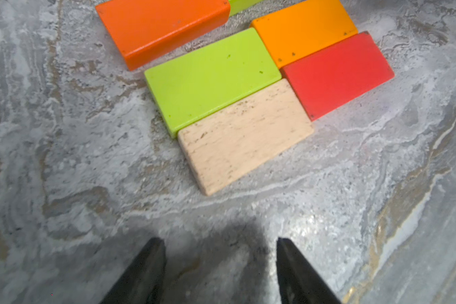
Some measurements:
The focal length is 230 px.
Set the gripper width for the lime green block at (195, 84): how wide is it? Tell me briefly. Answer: roughly 2.8 cm
